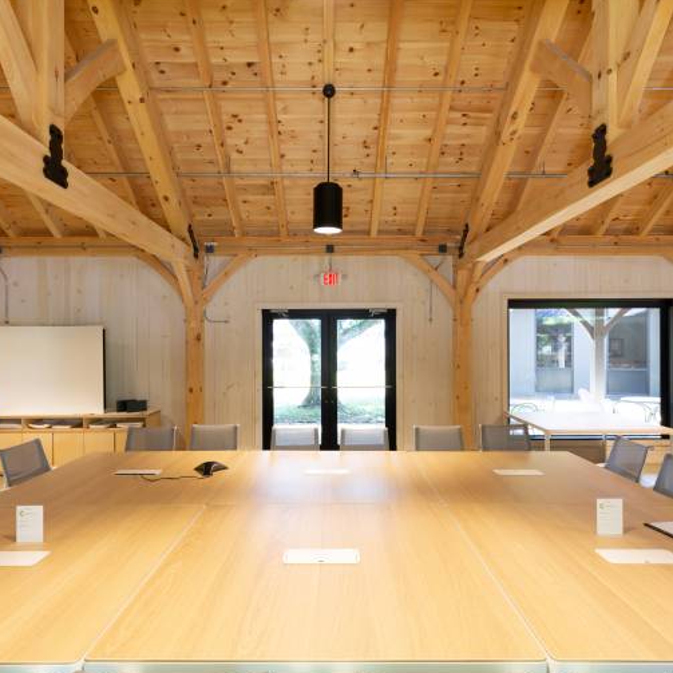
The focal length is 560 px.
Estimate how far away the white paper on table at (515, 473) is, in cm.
383.0
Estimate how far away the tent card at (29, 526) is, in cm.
251.2
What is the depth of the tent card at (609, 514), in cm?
255.1
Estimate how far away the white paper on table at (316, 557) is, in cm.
228.1
